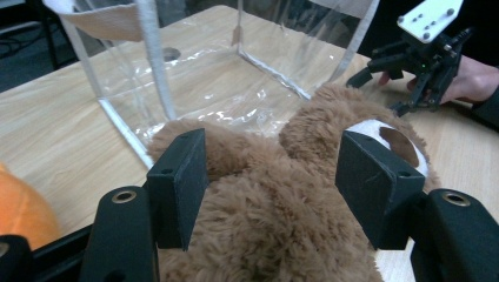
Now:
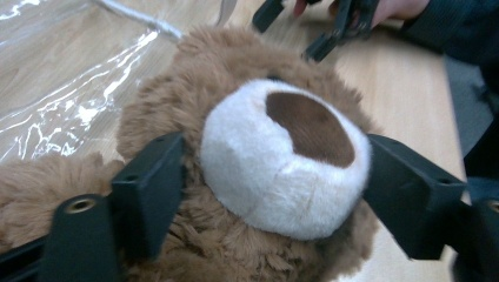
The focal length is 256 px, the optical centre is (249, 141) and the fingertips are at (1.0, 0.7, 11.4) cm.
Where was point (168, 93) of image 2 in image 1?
[323, 116]
